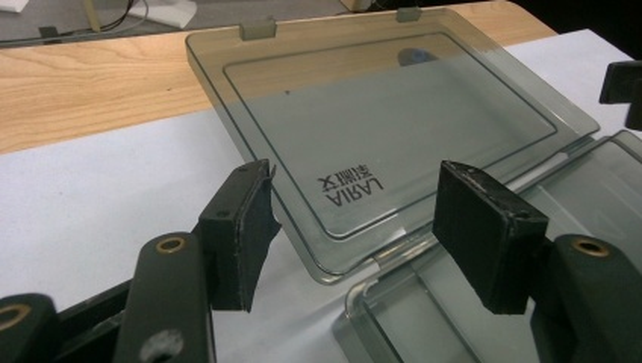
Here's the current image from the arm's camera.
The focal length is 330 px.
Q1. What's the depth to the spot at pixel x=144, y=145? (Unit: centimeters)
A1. Roughly 15.5 cm

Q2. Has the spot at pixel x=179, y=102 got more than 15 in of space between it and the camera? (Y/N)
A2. N

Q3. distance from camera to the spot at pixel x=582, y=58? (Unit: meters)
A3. Roughly 0.325 m

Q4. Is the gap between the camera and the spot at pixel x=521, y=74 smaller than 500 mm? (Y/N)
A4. Y

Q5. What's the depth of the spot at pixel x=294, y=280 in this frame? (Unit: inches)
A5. Roughly 5.3 in

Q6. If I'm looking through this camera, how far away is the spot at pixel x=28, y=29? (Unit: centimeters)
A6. Roughly 114.5 cm

